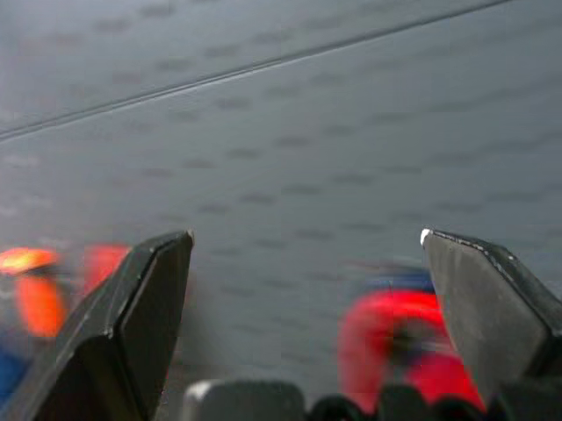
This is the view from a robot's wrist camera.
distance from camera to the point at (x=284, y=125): 0.23 m
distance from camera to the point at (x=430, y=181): 0.23 m
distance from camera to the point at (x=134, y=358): 0.06 m
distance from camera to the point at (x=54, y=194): 0.26 m
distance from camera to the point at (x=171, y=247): 0.08 m
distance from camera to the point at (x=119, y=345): 0.06 m
